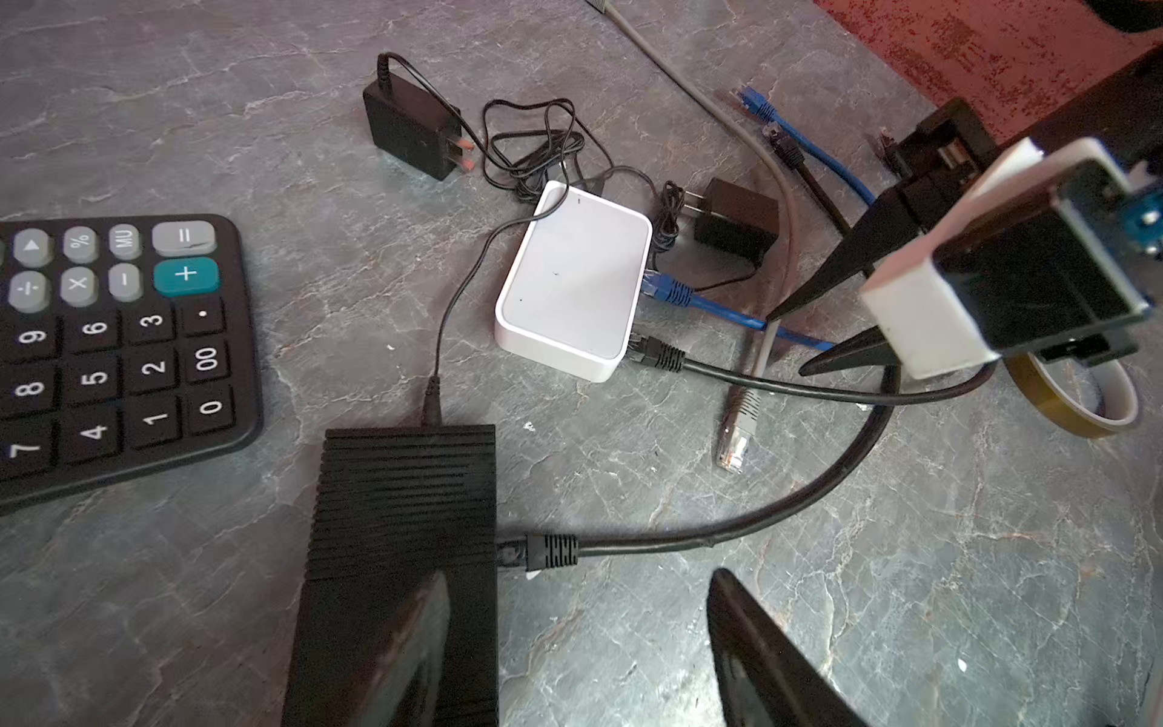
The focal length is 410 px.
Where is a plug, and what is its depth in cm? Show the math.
Position in the image: (414, 125)
Endpoints: (391, 154), (437, 99)
Span in the image = sqrt((437 - 391)**2 + (154 - 99)**2) = 72 px
Actual span ~ 4.4 cm
Depth = focal length * actual span / span in the image = 410 * 4.4 / 72 = 25.1 cm
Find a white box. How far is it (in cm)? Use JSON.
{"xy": [567, 301], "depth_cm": 21.6}
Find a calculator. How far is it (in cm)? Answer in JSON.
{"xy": [131, 395], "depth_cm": 16.1}
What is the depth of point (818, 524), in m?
0.22
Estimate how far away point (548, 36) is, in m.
0.35
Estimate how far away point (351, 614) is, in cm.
13.9
